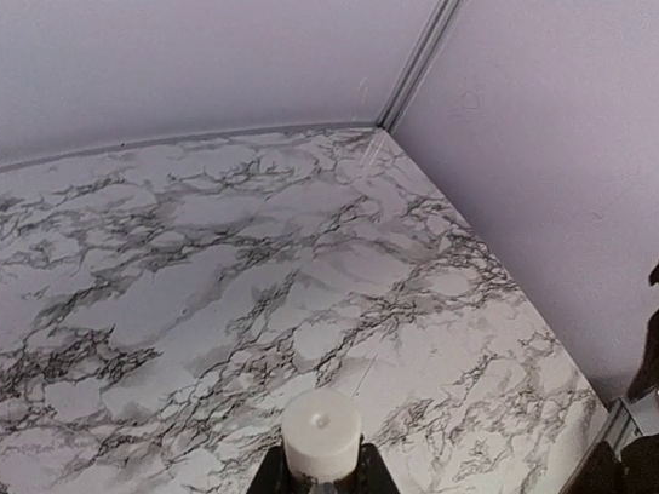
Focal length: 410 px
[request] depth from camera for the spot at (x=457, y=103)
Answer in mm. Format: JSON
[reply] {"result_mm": 729}
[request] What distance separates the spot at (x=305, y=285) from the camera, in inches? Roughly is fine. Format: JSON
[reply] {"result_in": 20}
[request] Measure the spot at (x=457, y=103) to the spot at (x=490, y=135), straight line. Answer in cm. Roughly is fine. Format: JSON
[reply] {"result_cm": 9}
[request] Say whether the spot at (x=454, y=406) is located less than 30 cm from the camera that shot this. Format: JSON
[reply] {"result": false}
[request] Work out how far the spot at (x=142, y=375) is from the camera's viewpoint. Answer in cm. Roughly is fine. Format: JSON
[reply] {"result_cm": 35}
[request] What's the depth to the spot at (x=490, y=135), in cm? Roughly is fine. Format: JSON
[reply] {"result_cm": 69}
